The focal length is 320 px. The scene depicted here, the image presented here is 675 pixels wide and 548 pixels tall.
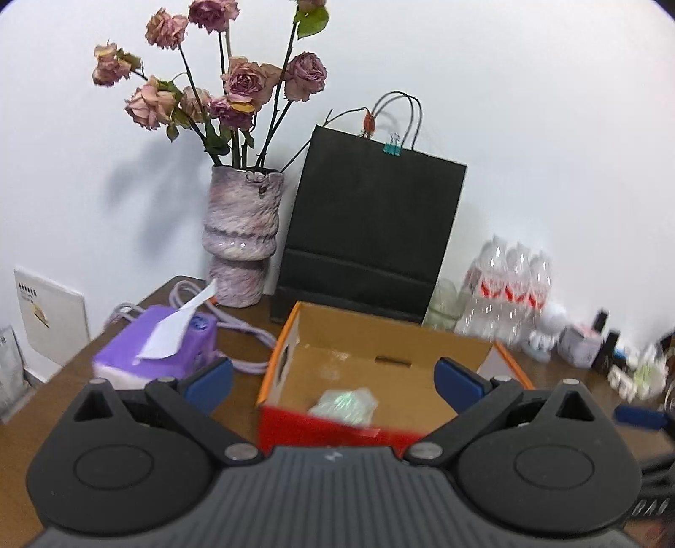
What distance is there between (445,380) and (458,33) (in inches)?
26.18

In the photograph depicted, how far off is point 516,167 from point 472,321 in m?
0.34

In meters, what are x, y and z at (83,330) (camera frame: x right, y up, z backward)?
(-0.756, -0.143, -0.717)

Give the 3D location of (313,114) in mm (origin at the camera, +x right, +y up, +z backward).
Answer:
(-39, 316, -528)

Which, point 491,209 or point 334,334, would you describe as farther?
point 491,209

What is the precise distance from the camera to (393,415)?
37.2 centimetres

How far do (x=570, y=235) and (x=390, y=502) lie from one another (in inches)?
30.32

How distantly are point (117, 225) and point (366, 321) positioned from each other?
61.7 centimetres

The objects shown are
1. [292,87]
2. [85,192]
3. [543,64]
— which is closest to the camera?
[292,87]

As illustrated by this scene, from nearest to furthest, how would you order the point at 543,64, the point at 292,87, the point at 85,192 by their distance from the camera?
the point at 292,87, the point at 543,64, the point at 85,192

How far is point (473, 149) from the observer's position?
53.5 centimetres

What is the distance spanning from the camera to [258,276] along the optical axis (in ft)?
1.82

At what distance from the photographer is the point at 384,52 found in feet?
1.57

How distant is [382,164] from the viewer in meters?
0.47

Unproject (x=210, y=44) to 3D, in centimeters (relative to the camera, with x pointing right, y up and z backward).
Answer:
(-25.6, 49.0, -47.2)

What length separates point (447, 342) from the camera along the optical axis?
0.47 meters

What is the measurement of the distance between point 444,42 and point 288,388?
0.67 meters

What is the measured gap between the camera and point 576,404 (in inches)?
2.77

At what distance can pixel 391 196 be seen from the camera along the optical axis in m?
0.48

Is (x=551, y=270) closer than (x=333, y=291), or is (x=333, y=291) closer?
(x=333, y=291)

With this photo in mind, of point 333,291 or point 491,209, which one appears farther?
point 491,209

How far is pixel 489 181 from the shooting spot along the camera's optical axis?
55.4 cm

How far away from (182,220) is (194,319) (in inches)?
14.03
